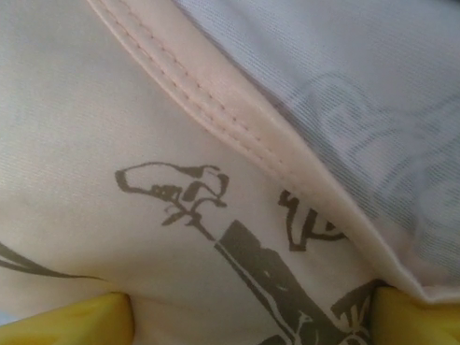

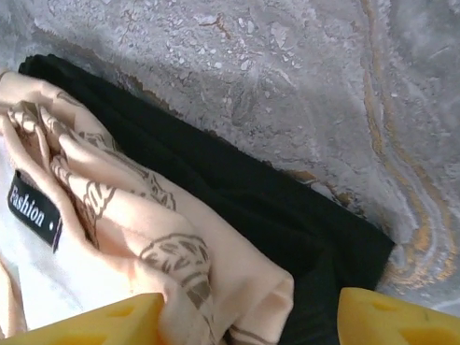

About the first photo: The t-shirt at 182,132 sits eight centimetres from the camera.
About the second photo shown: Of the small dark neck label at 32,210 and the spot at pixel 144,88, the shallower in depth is the small dark neck label at 32,210.
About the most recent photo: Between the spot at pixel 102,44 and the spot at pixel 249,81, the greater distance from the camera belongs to the spot at pixel 102,44.
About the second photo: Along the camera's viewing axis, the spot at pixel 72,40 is twenty-five centimetres out.
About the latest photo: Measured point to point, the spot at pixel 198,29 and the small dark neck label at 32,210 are eleven centimetres apart.
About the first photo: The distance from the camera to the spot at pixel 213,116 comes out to eight centimetres.
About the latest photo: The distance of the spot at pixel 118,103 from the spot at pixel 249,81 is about eight centimetres.
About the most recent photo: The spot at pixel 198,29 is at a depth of eighteen centimetres.
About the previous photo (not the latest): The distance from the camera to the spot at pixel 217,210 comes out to eight centimetres.
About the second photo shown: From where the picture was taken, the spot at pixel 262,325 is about ten centimetres away.
